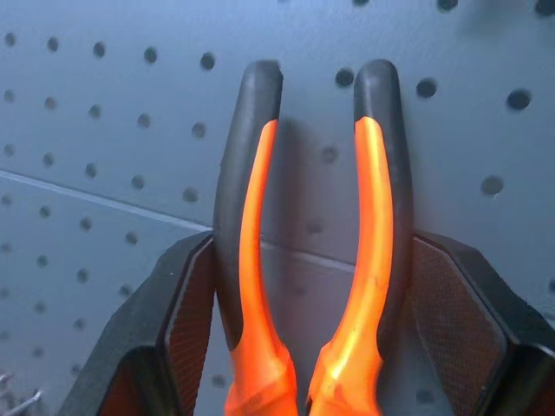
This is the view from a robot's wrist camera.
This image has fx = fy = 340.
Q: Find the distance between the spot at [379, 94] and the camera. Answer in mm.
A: That's 88 mm.
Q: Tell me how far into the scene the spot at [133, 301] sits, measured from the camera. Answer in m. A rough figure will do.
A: Around 0.07 m.
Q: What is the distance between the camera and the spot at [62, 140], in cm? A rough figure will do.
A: It's about 14 cm away.
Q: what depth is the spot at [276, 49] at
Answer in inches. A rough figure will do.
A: The spot at [276, 49] sits about 5 in away.
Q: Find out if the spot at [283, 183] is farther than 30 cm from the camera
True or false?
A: false
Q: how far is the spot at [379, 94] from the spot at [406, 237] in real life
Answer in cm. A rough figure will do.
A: Roughly 4 cm in a straight line.
